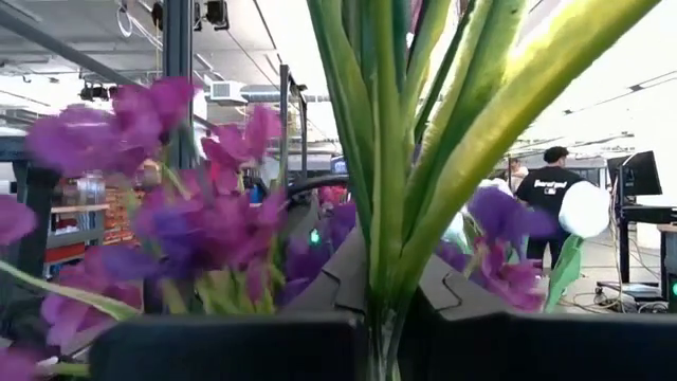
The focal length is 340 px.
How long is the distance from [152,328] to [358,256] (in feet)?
0.17

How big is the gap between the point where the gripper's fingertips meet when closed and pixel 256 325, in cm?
7.7

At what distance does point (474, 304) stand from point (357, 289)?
0.070 ft

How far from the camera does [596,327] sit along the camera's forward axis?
3.4 cm

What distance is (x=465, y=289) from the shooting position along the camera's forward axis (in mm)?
66

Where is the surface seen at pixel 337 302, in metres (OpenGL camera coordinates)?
(0.000, -0.021, -0.062)

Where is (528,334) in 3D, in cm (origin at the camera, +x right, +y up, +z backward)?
(2.0, -1.5, -3.5)

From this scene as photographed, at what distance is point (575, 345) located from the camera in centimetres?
3.4

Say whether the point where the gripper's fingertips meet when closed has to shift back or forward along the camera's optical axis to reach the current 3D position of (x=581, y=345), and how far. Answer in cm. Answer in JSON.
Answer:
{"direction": "back", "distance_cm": 7.5}

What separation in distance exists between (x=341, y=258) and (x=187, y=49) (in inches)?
21.66

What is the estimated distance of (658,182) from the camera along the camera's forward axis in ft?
9.79

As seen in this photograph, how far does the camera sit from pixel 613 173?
3157 millimetres

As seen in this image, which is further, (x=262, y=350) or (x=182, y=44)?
(x=182, y=44)

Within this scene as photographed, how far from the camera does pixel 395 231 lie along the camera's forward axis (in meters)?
0.08

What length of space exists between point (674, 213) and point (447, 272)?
4047 millimetres

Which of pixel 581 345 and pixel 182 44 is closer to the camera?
pixel 581 345

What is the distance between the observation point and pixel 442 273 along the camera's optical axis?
0.07 meters

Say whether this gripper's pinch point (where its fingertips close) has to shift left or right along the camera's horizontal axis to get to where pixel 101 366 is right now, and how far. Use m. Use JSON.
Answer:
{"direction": "left", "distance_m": 0.036}

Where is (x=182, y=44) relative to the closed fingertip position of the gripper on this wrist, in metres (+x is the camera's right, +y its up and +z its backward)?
(-0.248, 0.239, -0.414)

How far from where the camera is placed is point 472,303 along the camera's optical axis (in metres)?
0.06

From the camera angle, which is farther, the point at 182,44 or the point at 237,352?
the point at 182,44

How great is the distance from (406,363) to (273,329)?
5.8 cm

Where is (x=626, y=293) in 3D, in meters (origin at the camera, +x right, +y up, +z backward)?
(2.701, -0.984, -3.153)

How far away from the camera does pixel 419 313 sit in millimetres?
69
